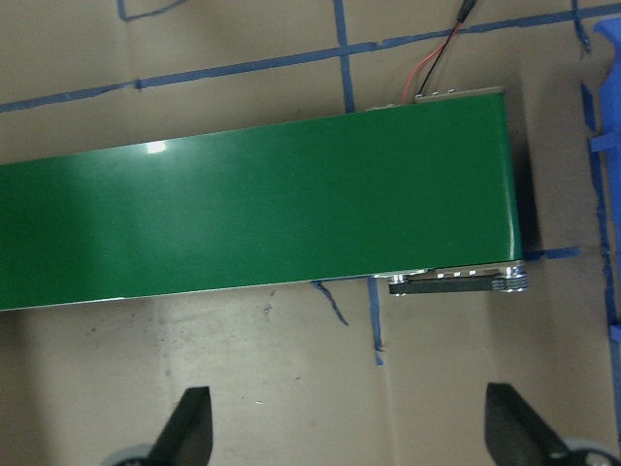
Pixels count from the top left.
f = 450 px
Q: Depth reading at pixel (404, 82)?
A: Roughly 47.6 centimetres.
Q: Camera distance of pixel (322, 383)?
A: Close to 49.9 centimetres.
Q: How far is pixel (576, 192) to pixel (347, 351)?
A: My estimate is 28.9 centimetres.
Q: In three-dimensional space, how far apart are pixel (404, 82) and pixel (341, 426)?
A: It's about 37.9 centimetres.
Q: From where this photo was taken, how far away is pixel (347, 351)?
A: About 49.5 centimetres from the camera.
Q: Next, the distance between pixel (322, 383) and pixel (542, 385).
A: approx 23.1 centimetres
